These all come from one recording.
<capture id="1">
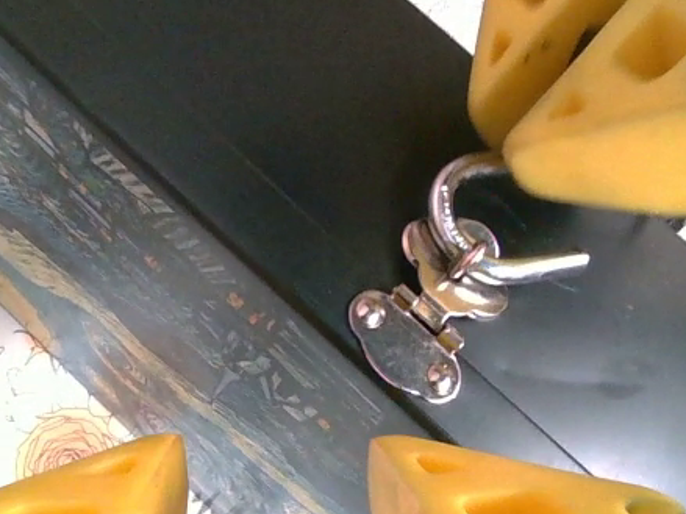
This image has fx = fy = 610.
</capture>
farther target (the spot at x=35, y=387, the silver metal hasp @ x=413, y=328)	The spot at x=35, y=387.
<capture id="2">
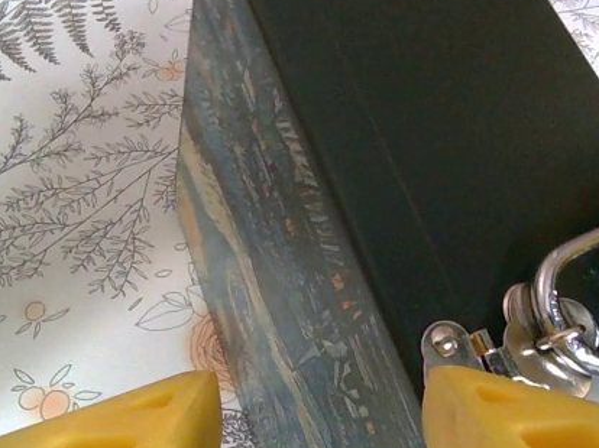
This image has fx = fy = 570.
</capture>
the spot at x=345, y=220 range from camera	0.11 m.
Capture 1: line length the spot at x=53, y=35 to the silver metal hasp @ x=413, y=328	0.09 m.
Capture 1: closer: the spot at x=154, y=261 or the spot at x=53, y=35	The spot at x=53, y=35.
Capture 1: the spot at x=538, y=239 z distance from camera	0.13 m.
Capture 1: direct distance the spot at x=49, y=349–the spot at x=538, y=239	0.20 m.
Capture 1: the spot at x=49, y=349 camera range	0.24 m.
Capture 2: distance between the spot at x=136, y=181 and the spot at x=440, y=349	0.22 m.
